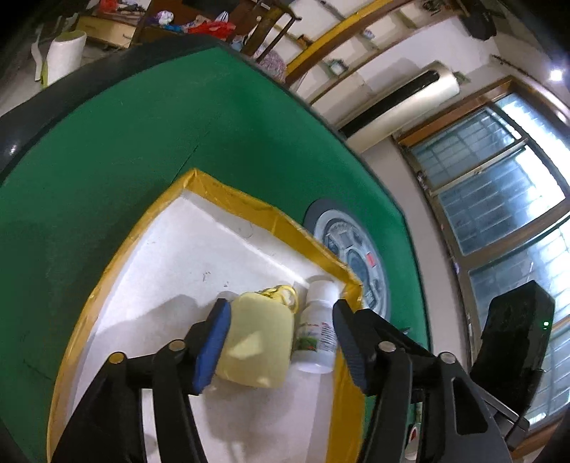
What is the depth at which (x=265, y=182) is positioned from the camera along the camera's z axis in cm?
24.8

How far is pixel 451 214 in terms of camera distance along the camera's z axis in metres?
1.256

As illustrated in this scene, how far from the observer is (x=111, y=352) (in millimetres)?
79

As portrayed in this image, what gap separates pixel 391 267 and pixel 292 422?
39.2 cm

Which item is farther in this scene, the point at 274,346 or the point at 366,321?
the point at 274,346

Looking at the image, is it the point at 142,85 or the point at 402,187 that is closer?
the point at 142,85

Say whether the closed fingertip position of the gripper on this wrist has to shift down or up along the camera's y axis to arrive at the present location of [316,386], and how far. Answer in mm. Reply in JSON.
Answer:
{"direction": "down", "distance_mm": 81}

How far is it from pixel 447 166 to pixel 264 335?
209.1 centimetres

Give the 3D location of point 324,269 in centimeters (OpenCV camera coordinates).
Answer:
(3.7, 2.0, 18.6)

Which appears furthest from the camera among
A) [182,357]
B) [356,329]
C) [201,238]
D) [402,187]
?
[402,187]

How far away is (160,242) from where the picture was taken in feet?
0.405

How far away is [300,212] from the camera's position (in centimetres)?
27.0

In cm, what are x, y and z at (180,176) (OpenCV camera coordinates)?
(-8.8, -6.0, 16.8)

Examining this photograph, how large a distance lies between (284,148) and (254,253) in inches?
8.40

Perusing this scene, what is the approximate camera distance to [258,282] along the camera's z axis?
0.162m

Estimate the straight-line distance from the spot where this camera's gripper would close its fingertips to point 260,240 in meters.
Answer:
0.057

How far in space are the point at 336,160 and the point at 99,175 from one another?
1.468ft

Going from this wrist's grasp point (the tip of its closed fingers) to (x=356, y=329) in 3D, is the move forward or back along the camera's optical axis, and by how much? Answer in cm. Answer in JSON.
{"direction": "back", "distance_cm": 4.1}

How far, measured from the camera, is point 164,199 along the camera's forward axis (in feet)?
0.389

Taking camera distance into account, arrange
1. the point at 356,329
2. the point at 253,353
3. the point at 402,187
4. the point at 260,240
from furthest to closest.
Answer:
the point at 402,187 > the point at 260,240 > the point at 253,353 > the point at 356,329

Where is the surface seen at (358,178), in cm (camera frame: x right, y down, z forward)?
(19.5, -17.0, 51.0)

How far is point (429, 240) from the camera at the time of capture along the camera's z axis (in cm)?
121.5

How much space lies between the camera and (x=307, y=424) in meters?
0.129

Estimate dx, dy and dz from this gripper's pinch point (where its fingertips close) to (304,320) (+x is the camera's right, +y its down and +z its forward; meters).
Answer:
(0.018, 0.023, 0.032)

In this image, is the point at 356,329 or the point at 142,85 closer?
the point at 356,329

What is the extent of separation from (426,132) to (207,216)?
223.5cm

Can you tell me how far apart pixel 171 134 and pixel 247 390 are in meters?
0.230
